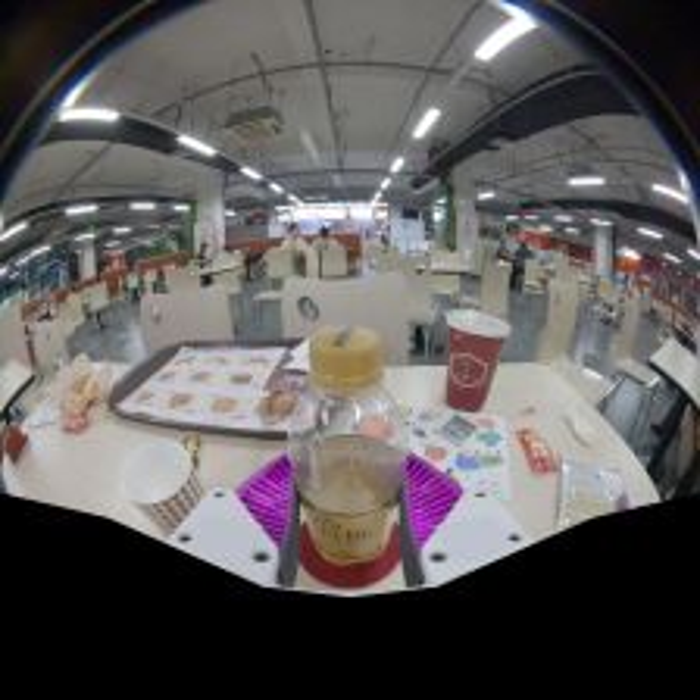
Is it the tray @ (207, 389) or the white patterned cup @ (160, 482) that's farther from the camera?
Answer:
My answer is the tray.
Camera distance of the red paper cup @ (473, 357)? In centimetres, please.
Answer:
About 31.5 centimetres from the camera.
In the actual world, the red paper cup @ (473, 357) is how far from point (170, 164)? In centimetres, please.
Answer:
Around 686.2 centimetres.
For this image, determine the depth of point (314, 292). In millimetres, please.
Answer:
695 millimetres, roughly.
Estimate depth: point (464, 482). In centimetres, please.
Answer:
It's 23.8 centimetres away.
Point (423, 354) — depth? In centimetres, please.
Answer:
Close to 231.9 centimetres.
